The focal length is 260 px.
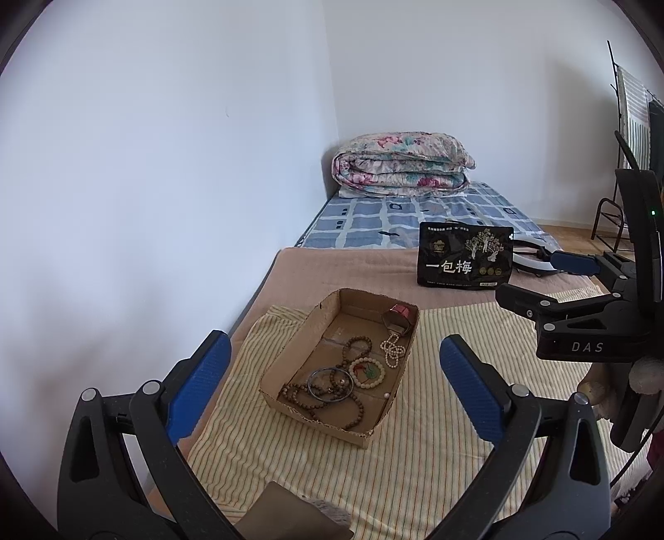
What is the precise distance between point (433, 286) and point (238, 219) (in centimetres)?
48.1

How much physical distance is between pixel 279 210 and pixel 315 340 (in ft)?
1.512

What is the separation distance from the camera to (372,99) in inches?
56.78

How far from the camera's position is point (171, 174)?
1.124 feet

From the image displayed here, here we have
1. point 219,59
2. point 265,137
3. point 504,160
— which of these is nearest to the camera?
point 219,59

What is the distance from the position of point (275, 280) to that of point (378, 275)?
0.265m

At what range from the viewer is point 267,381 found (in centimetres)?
33.3

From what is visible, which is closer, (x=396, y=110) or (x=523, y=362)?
(x=523, y=362)

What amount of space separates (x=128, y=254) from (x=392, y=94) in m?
1.709

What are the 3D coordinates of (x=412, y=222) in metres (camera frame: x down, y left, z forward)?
(-0.155, -0.308, 0.955)

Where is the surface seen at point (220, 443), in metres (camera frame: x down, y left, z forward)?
(0.271, 0.167, 0.284)

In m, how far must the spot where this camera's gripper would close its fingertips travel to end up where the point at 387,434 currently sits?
0.273

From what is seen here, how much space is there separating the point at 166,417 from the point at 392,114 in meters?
1.801

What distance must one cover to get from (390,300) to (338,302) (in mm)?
107

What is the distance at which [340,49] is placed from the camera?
1281 millimetres

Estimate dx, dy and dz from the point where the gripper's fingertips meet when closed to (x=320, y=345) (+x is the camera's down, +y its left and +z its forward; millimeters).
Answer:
(116, 23, 317)

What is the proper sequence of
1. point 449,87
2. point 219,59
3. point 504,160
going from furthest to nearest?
point 504,160
point 449,87
point 219,59

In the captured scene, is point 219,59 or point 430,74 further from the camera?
point 430,74

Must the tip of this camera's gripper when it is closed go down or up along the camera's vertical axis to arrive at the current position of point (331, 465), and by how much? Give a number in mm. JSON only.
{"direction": "down", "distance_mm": 234}

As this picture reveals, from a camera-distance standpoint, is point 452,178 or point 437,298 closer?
point 437,298

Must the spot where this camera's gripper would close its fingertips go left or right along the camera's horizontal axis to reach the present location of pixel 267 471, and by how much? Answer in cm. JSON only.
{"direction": "left", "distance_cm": 8.8}

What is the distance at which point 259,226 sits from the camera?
0.657m

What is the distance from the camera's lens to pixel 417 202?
3.863 feet

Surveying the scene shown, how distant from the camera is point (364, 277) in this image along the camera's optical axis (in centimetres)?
63.7

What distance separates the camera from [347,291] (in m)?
0.491

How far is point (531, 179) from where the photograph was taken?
4.688 feet

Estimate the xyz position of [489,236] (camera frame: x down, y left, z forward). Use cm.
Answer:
(-5.9, -35.7, 50.4)
